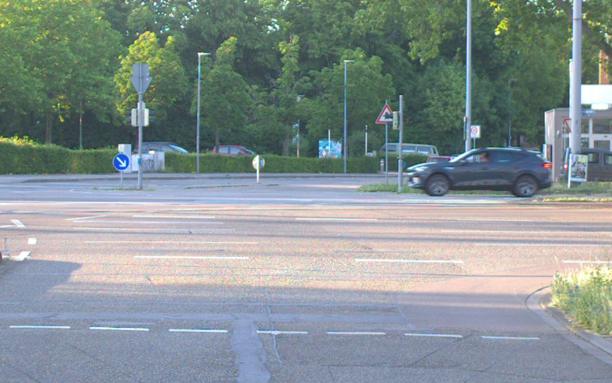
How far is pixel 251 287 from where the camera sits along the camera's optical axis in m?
20.6

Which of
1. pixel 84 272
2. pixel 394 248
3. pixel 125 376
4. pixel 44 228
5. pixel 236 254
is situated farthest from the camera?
pixel 44 228

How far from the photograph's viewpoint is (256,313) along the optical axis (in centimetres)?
1758

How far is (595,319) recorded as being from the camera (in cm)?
1715

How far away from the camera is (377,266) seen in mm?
24410

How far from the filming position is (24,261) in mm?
23844

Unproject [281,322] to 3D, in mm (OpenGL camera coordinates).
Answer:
(-224, -1177, -16708)

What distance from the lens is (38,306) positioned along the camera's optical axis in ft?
58.0

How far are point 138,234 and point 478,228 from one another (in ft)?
20.8

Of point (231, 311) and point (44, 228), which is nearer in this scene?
point (231, 311)

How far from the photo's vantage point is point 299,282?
21.4 meters

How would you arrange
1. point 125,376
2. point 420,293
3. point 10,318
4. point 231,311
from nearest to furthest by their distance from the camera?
point 125,376 → point 10,318 → point 231,311 → point 420,293

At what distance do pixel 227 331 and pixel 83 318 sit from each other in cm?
143

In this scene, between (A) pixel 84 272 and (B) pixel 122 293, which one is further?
(A) pixel 84 272

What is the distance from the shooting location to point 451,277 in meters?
22.9

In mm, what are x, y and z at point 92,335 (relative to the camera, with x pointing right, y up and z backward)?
(-1784, -1194, -15319)

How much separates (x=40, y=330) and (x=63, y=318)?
918mm

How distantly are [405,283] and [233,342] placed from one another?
274 inches

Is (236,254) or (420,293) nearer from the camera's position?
(420,293)

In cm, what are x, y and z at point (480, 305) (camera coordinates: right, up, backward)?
(182, -119, -1921)

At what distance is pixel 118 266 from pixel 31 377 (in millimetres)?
10627

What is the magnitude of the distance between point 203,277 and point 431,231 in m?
9.99

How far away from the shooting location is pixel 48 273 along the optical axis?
22094 mm
